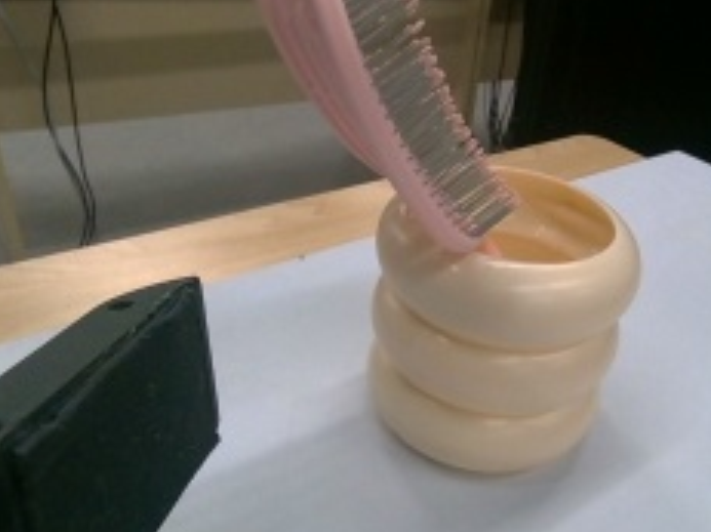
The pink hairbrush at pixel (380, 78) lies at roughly 0.182m from the camera.
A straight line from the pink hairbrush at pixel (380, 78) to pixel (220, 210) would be 1.697m long.
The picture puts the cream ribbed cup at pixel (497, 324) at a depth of 0.222m.
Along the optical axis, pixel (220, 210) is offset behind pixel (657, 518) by 1.589m.
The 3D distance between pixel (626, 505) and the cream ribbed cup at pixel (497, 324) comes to 0.106m.
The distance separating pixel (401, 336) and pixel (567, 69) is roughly 1.319m.
